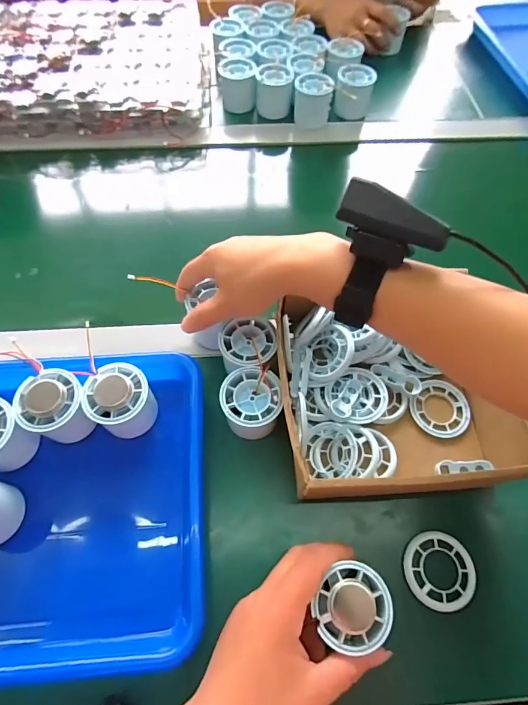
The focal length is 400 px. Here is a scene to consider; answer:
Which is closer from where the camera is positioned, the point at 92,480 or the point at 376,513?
the point at 376,513

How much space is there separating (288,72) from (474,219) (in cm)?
80.6

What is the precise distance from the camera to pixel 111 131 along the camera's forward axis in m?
0.58

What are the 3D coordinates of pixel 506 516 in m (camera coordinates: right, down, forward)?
(0.239, 0.162, 0.397)

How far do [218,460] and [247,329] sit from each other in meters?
0.13

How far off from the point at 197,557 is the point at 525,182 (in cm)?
110.7

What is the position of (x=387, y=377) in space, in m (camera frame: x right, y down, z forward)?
(0.124, 0.025, 0.402)

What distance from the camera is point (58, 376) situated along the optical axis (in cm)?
34.9

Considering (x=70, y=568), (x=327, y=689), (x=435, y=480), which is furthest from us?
(x=70, y=568)

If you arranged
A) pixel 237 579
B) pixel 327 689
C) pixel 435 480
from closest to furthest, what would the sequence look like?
pixel 327 689, pixel 435 480, pixel 237 579

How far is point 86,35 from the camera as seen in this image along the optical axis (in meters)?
0.61

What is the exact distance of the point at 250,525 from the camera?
1.159ft

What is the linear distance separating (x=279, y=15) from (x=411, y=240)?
0.64 meters

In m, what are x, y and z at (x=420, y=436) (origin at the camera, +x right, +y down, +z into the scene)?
(0.150, 0.080, 0.386)

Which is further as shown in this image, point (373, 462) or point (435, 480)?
point (373, 462)

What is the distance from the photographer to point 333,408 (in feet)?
1.20

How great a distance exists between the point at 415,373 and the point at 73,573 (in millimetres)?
383

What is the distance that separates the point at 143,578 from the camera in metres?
0.41

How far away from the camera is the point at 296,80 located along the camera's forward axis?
0.57 metres

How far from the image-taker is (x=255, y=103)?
61.1 centimetres

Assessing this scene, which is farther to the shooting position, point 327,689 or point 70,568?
point 70,568

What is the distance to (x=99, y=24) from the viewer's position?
0.63m

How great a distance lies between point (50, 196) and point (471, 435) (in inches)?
49.06
